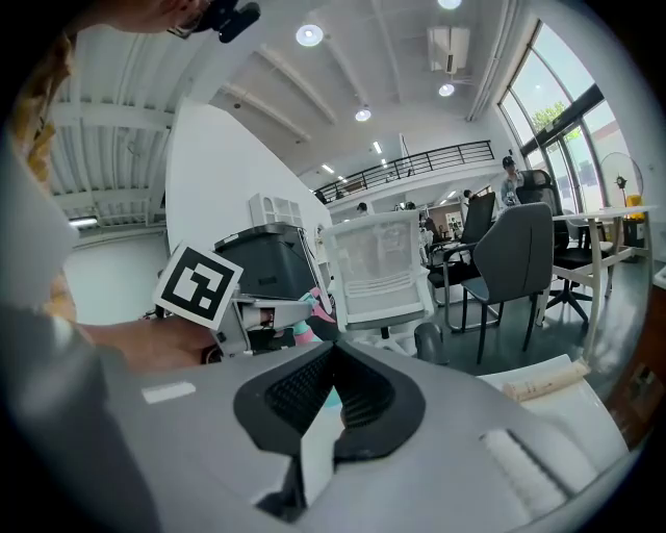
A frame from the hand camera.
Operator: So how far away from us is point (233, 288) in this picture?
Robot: 5.5 inches from the camera.
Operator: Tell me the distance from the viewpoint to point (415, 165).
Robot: 163.4 inches.
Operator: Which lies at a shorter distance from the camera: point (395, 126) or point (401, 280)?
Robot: Going with point (401, 280).
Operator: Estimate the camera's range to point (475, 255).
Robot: That's 21.3 inches.
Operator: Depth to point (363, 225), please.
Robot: Roughly 24.9 inches from the viewpoint.
